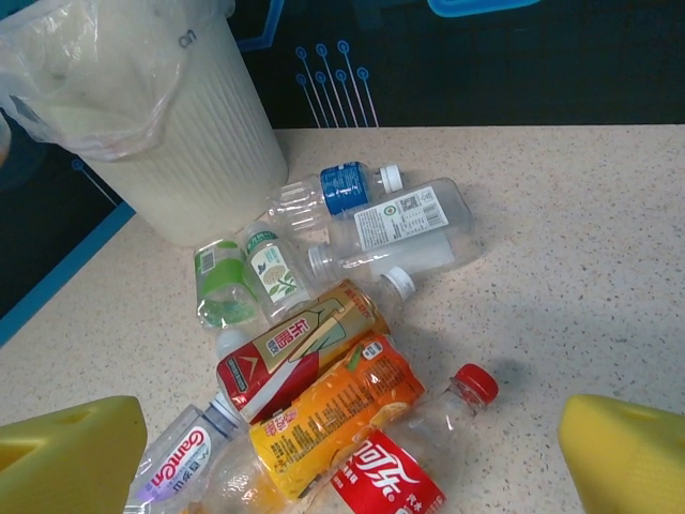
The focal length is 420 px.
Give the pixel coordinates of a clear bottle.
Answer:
[180, 458]

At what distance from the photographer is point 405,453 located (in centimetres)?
25.5

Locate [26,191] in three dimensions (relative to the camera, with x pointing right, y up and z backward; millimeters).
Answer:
(-499, 110, -651)

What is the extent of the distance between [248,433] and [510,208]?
1.099 ft

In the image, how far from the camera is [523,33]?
1.475ft

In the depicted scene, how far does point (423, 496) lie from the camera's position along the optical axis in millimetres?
247

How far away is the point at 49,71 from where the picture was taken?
0.383m

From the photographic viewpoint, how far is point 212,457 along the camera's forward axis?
1.059ft

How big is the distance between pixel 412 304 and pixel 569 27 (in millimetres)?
328

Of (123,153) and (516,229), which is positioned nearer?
(516,229)

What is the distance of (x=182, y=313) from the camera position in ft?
1.649

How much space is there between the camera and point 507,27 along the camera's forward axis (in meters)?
0.452

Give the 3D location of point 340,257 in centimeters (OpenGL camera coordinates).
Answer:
(-0.3, 0.4, -40.4)

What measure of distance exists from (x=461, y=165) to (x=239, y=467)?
0.409m

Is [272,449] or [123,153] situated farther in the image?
[123,153]

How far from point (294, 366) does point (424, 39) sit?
417 mm

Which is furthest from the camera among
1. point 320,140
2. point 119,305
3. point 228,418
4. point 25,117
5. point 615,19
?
point 320,140

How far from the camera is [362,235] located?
41.5 cm
